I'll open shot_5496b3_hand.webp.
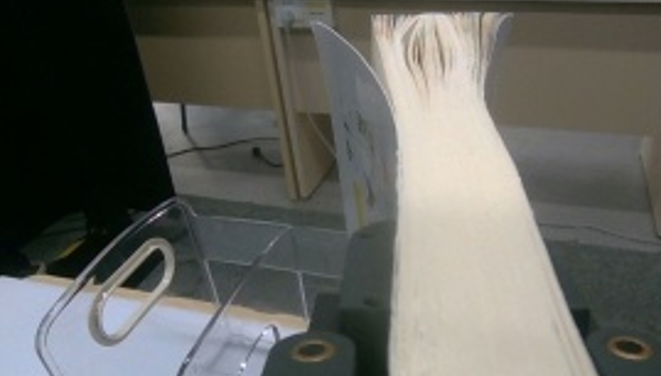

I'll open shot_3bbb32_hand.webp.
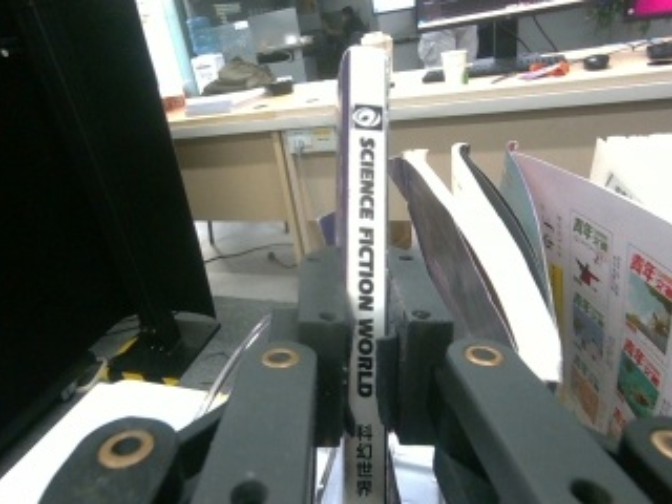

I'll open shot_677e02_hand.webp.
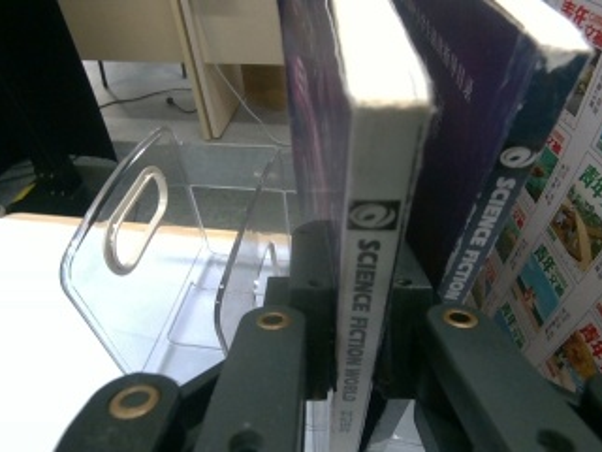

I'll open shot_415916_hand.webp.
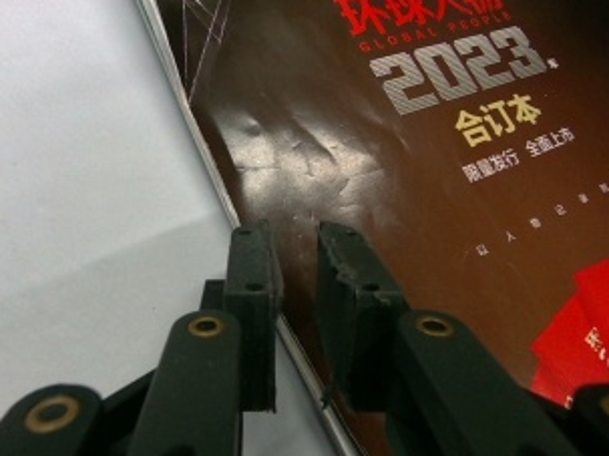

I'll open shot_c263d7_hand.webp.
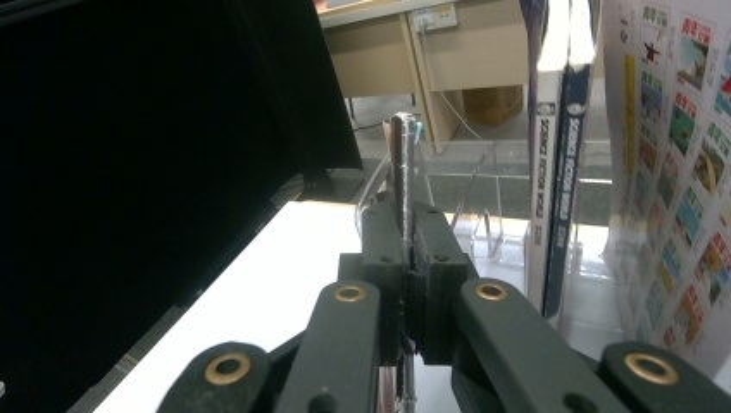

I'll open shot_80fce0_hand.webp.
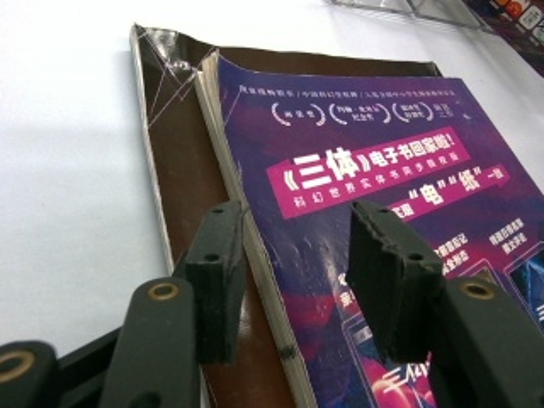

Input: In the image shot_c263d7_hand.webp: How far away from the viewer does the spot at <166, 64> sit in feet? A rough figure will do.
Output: 4 ft
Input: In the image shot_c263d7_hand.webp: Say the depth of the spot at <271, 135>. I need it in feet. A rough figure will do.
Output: 5 ft
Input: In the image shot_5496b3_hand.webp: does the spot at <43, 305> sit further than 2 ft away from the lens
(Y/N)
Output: N
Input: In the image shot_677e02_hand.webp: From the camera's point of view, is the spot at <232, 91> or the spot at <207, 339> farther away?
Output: The spot at <232, 91>
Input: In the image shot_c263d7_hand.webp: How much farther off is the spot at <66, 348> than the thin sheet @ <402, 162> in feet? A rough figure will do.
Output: 3 ft
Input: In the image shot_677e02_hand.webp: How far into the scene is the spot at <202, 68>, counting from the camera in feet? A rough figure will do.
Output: 5 ft
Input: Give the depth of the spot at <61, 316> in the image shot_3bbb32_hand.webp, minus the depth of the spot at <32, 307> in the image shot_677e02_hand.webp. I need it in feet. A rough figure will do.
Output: 3 ft
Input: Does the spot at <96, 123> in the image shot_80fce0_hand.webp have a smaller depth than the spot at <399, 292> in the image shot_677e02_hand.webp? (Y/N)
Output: N
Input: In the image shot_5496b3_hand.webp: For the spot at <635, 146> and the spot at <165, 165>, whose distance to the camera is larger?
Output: The spot at <635, 146>
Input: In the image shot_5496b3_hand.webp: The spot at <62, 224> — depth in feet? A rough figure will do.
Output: 6 ft
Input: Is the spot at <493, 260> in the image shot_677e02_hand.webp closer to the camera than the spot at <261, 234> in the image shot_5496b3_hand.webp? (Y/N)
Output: Y
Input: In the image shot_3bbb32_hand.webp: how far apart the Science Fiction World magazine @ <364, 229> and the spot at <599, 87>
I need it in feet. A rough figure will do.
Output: 4 ft
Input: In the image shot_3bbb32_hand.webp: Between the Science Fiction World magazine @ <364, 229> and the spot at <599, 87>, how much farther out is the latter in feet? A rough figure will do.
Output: 4 ft
